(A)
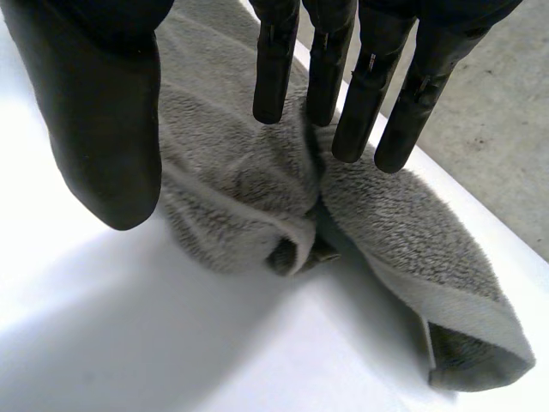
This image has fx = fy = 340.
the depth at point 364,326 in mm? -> 208
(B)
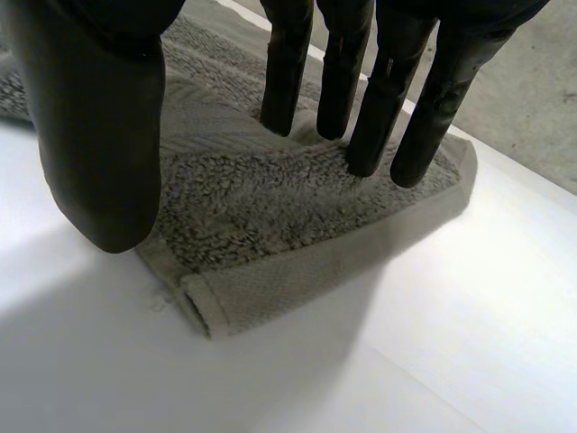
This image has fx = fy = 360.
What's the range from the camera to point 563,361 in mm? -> 154
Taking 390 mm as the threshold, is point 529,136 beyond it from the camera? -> yes
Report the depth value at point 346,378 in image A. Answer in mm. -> 177
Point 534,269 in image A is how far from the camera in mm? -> 508
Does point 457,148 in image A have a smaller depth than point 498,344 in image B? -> no
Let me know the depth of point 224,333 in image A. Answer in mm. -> 163
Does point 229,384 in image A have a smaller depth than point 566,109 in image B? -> yes
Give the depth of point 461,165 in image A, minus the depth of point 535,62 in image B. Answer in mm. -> 133
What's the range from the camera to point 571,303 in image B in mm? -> 199
